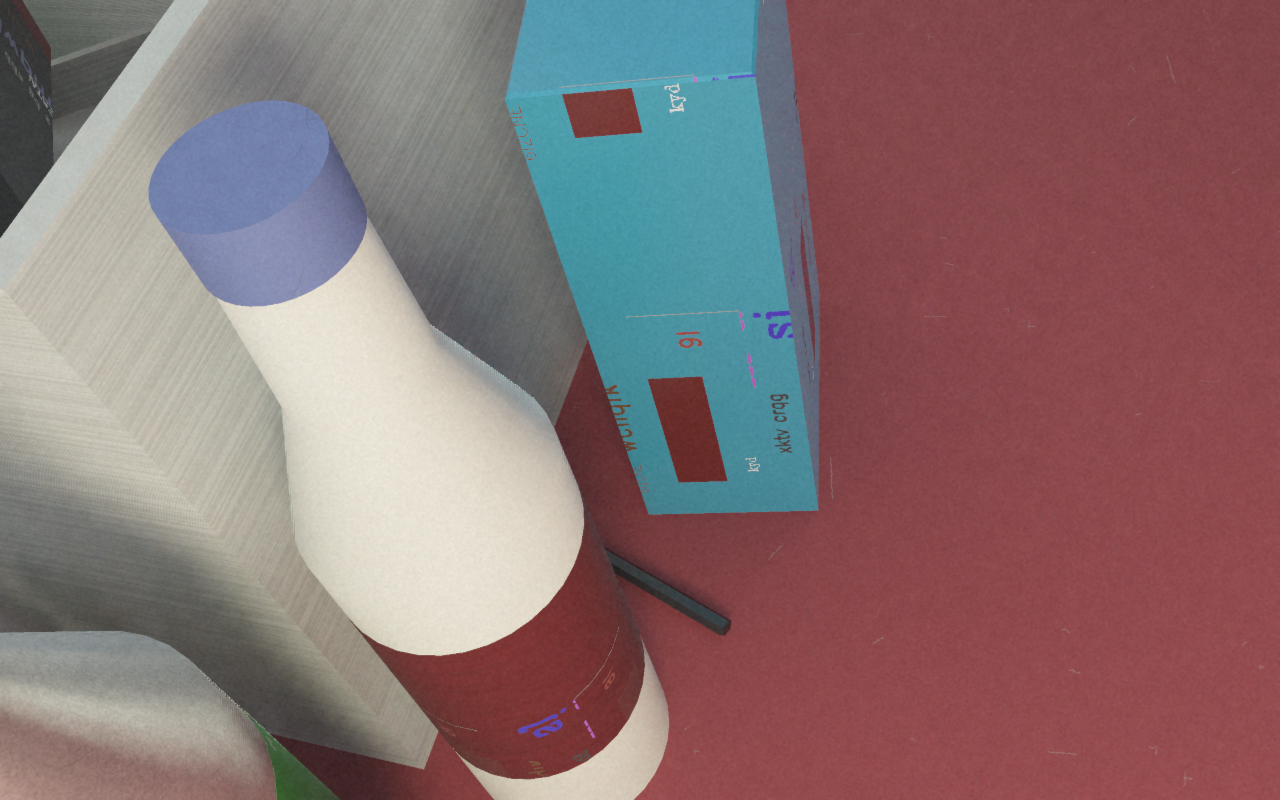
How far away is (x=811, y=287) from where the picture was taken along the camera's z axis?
0.42 meters

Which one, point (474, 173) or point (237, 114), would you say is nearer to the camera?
point (237, 114)

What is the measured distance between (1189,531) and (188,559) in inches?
11.14

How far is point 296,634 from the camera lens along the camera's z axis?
1.042ft

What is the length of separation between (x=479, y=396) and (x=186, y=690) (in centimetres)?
7.6

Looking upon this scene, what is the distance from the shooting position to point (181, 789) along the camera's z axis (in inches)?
8.72

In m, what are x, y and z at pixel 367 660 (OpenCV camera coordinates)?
(-0.073, 0.070, 0.347)

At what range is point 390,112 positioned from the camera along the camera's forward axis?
0.32 meters

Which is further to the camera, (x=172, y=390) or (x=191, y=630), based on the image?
(x=191, y=630)

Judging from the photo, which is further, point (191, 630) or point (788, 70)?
point (788, 70)

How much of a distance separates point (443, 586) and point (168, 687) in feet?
0.18

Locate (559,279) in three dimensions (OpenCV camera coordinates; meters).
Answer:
(-0.028, -0.041, 0.443)

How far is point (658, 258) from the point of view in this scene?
323 mm

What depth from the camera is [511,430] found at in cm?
26.0

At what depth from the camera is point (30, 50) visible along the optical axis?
41.6 cm

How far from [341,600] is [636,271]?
0.11 m

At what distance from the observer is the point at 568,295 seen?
1.485 ft

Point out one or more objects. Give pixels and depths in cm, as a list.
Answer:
- box (683, 236): 31.6 cm
